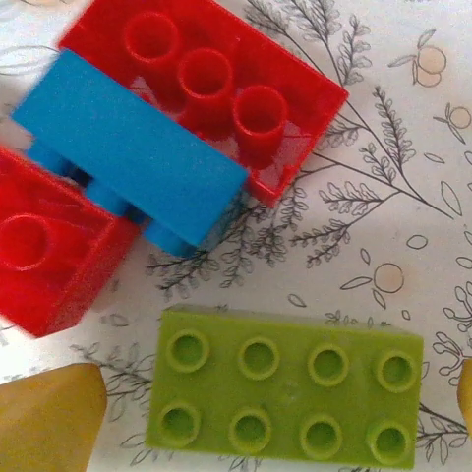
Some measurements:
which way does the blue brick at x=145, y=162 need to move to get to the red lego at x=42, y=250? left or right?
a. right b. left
b

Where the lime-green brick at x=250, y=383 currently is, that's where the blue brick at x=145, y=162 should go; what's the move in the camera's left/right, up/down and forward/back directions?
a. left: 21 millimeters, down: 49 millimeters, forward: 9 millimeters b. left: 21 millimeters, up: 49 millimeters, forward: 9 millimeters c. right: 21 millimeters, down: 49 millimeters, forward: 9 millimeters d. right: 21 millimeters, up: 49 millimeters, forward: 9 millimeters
c

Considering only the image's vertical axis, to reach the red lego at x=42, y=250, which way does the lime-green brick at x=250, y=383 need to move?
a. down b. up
b

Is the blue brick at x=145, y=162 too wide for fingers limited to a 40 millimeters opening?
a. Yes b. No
b

